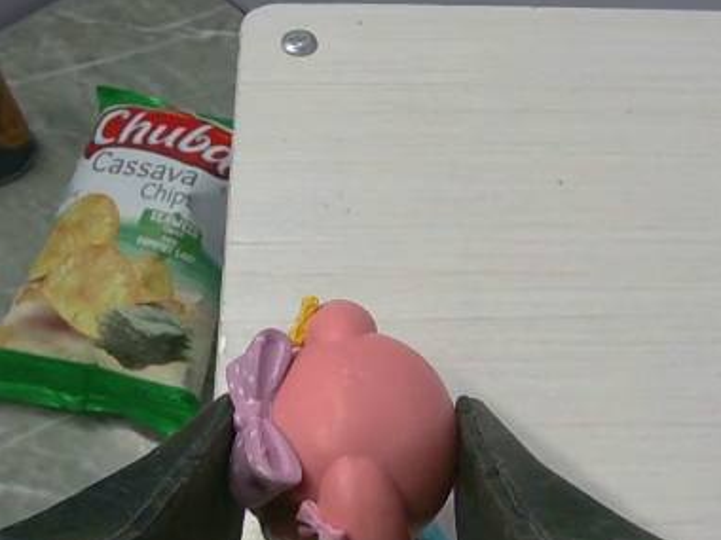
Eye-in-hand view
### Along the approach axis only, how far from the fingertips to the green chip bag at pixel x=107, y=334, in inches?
around 9.2 inches

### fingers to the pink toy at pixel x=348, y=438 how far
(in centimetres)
around 2.6 centimetres

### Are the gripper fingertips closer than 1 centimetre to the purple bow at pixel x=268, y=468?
no

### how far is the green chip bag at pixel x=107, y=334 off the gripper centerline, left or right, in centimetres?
17.9 centimetres to the left

